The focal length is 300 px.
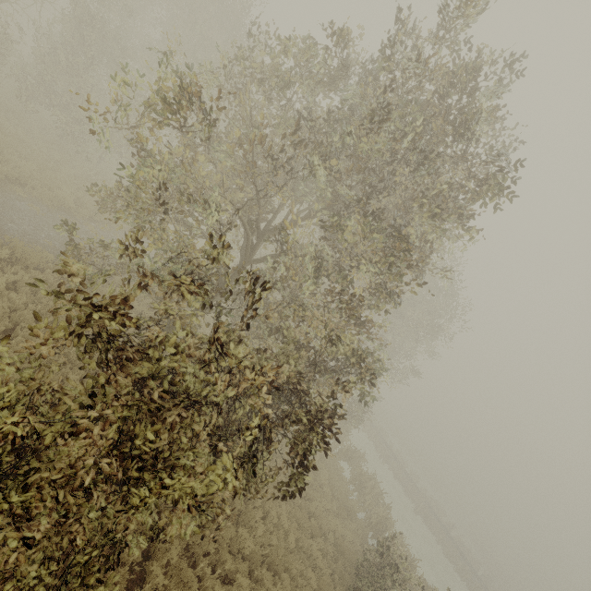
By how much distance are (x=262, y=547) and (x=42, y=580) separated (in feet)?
24.8

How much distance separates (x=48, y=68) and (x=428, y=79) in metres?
18.0

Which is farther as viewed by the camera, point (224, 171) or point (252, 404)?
point (224, 171)

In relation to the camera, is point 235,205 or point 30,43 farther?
point 30,43

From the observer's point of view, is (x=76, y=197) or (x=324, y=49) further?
(x=76, y=197)

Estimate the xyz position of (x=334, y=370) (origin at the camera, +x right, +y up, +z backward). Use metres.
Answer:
(1.04, -2.00, -7.87)

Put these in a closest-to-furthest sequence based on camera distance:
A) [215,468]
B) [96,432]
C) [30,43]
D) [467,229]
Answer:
[96,432] → [215,468] → [467,229] → [30,43]

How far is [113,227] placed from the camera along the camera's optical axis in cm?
1641

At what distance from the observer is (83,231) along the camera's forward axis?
44.7 feet

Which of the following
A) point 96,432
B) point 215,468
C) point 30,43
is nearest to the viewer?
point 96,432

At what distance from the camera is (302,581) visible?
32.3ft

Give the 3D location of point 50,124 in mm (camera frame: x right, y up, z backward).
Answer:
(-14131, 9873, -17031)

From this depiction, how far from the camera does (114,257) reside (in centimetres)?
904

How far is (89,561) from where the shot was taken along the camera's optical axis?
134 inches

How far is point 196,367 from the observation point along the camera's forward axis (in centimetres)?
394

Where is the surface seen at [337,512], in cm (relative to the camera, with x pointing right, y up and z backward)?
(217, -1119, -1527)

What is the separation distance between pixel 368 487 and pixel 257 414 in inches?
719

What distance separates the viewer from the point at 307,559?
11.3 metres

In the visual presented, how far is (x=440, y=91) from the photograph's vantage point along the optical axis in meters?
5.55
